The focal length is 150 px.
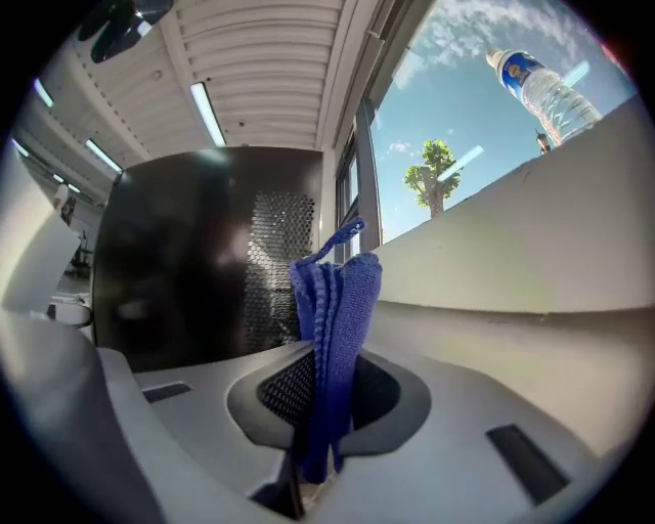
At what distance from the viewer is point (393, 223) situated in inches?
38.24

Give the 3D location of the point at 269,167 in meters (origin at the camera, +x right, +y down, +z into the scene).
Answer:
(-0.069, -0.107, 0.149)

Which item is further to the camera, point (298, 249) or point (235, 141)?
point (235, 141)

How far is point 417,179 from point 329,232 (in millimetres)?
1355

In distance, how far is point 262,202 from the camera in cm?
14.0

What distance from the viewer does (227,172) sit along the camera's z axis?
0.14 m

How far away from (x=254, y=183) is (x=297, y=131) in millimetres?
3143

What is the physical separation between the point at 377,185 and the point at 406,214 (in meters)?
0.42

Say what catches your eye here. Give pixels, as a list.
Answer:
- blue cloth (332,308)
- water bottle (541,87)
- black mini fridge (184,256)

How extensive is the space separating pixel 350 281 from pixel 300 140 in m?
3.39

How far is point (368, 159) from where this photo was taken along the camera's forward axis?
1142 mm

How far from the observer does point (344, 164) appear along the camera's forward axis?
1820mm

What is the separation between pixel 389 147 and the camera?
100.1cm

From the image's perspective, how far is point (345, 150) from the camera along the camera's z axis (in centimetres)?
162.1

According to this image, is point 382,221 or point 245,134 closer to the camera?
point 382,221

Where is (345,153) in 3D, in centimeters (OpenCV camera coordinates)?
(16.3, -134.9, 164.1)

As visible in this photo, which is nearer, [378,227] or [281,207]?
[281,207]

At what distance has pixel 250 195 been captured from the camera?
0.463 feet
